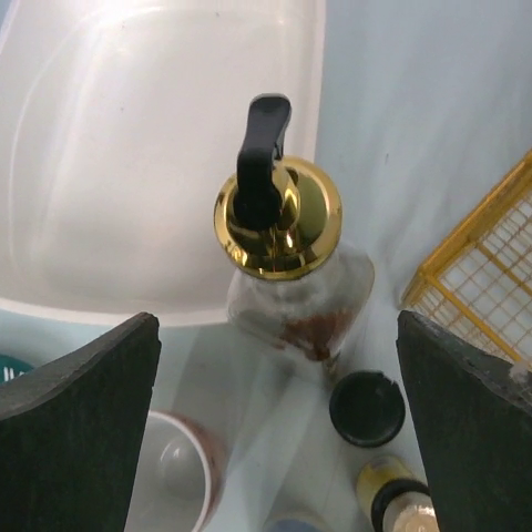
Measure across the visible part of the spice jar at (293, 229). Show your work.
Real span ≈ 3.3 cm
Endpoints: (231, 259), (340, 207)
Span in pixels = √((340 - 231)² + (259 - 207)²) = 121 px
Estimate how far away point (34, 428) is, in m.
0.074
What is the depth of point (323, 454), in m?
0.350
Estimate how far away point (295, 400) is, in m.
0.364
